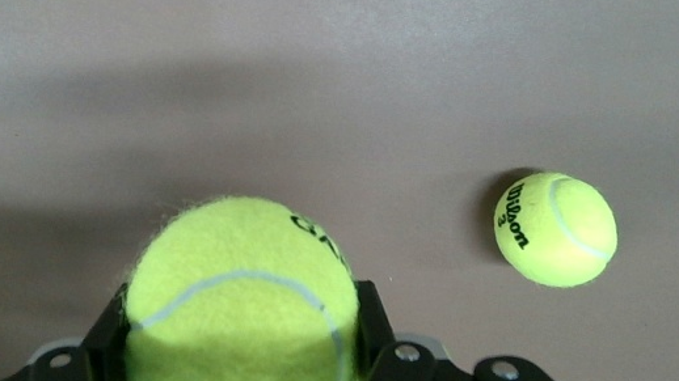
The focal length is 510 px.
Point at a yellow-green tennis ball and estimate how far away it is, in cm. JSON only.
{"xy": [244, 305], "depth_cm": 11.4}
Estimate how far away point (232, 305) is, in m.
0.114
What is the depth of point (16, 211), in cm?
35.9
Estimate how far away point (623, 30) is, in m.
0.321
